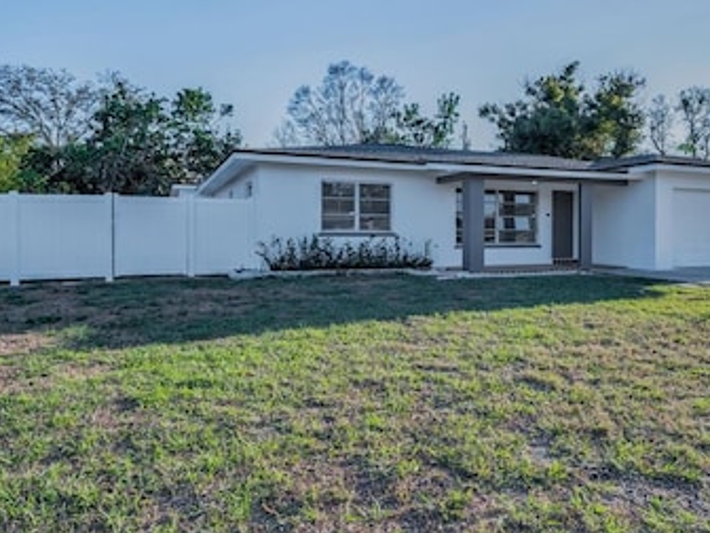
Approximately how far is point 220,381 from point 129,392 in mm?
650

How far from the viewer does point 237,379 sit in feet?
17.5

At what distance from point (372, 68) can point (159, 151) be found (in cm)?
1927

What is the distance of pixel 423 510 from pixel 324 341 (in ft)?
12.6

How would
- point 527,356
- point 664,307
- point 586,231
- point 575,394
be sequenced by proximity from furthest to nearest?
point 586,231, point 664,307, point 527,356, point 575,394

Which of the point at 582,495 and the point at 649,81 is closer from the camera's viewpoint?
the point at 582,495

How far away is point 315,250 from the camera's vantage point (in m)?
14.3

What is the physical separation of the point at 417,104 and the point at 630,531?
32178mm

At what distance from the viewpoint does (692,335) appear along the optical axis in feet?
21.7

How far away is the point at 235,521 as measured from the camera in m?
3.00

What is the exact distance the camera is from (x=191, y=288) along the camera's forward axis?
11592 millimetres

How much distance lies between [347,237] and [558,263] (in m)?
5.97

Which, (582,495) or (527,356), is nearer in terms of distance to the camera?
(582,495)

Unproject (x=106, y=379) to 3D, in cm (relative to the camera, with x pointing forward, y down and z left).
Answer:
(548, 91, 196)

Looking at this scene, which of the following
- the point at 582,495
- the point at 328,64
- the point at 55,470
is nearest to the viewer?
the point at 582,495

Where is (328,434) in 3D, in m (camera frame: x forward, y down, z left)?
(4.03, 1.05, 0.14)

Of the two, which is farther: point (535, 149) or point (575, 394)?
point (535, 149)

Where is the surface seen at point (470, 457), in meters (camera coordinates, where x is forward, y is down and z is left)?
(3.55, 1.08, -0.67)

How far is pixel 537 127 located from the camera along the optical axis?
28718 millimetres

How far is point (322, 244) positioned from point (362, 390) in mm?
9595

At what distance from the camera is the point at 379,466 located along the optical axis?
3.52m

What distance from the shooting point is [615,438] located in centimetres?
372

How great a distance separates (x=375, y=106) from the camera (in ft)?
122
